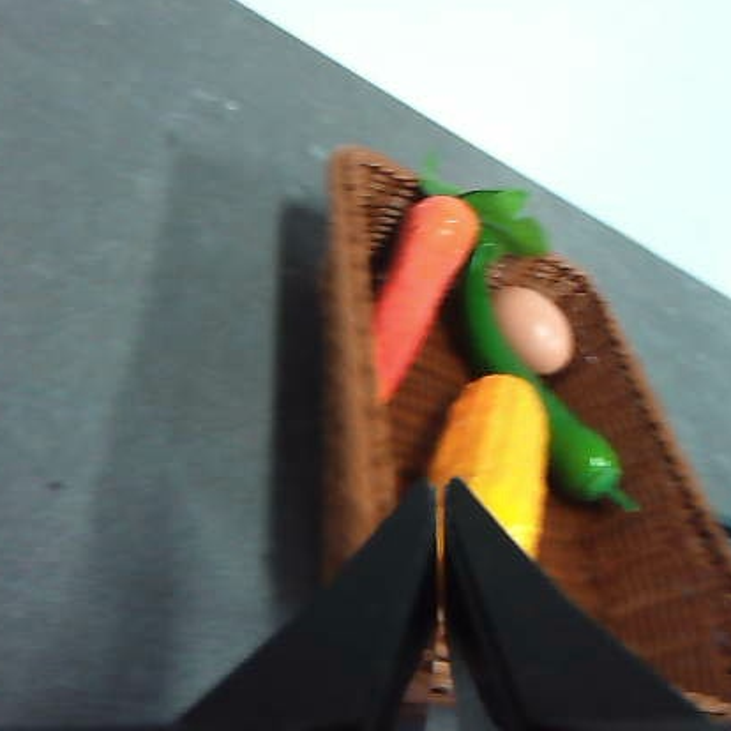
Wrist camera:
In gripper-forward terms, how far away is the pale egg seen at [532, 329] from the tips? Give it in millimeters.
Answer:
Close to 311 millimeters.
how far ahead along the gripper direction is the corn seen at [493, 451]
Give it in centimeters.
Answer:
Around 17 centimeters forward.
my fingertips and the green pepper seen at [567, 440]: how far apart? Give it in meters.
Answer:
The green pepper seen at [567, 440] is 0.28 meters away.
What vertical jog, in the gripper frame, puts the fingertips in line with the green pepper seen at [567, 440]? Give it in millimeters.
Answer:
The TCP, moving up or down in the gripper's own frame to center on the green pepper seen at [567, 440], needs to go 126 millimeters down.
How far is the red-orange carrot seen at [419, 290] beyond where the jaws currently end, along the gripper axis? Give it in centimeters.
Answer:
26 centimeters ahead.
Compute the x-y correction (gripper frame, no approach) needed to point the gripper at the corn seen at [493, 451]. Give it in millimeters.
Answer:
To center the corn seen at [493, 451] on the tool axis, the gripper moves 19 millimeters right and 89 millimeters down.
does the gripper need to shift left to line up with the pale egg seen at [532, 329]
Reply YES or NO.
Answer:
NO
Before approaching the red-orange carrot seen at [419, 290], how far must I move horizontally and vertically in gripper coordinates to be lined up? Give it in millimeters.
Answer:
In the gripper's own frame, pointing the fingers straight at the red-orange carrot seen at [419, 290] calls for a shift of 11 millimeters left and 56 millimeters down.
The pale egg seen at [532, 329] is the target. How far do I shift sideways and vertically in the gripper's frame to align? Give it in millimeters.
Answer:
In gripper coordinates, pointing the fingers straight at the pale egg seen at [532, 329] calls for a shift of 50 millimeters right and 97 millimeters down.
